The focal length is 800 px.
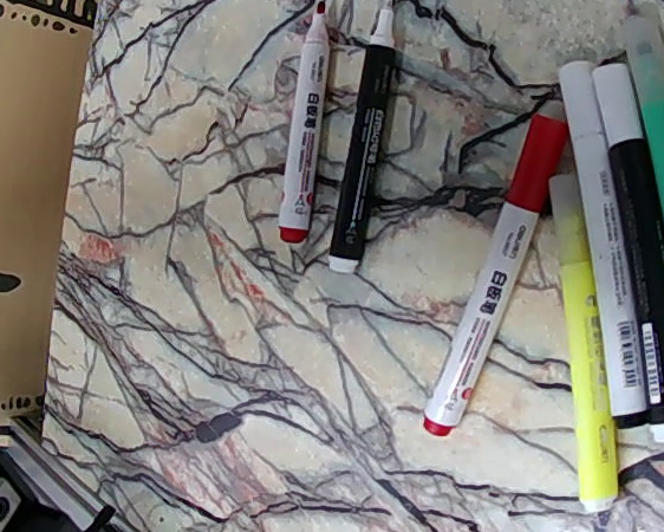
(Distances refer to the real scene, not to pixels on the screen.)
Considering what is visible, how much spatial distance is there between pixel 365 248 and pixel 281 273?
0.217 feet

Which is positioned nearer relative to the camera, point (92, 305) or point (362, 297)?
point (362, 297)

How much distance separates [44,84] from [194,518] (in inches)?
17.01

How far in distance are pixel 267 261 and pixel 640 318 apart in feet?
0.767

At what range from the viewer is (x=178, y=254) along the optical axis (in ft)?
1.702

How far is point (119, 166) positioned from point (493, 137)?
33.8cm

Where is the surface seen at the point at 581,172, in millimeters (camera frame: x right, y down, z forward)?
(96, -34, 294)

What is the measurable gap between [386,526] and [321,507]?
0.047 metres

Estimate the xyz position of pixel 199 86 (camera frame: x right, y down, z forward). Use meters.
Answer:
(-0.088, -0.117, 0.514)

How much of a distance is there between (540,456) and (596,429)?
1.50 inches

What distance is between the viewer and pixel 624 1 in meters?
0.294

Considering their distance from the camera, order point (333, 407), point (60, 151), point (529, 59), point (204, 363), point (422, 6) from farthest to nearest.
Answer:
point (60, 151) > point (204, 363) > point (333, 407) > point (422, 6) > point (529, 59)

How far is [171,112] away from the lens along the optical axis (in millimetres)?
537

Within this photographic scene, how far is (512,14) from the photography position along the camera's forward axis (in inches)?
13.20

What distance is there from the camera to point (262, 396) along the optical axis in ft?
1.476

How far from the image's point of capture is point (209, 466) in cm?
48.5

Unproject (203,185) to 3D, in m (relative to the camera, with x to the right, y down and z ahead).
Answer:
(-0.082, -0.051, 0.504)

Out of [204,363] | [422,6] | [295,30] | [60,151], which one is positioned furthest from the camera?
[60,151]

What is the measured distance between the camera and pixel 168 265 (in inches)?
20.87

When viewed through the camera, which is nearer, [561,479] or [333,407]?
[561,479]

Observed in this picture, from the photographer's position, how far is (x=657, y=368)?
266 mm

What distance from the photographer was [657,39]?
0.276 meters

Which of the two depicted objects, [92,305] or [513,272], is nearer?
[513,272]
